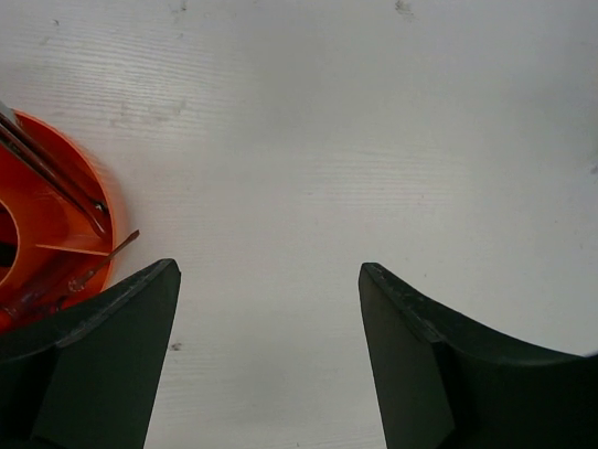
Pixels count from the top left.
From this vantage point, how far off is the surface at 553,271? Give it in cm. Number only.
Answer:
44.6
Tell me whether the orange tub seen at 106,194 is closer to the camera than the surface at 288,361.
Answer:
Yes
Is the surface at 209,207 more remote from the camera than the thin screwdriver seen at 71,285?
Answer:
Yes
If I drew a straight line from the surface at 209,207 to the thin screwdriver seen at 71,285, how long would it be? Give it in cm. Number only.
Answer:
12.5
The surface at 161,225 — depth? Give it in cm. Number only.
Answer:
34.3
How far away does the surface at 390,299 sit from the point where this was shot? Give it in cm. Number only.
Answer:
11.0
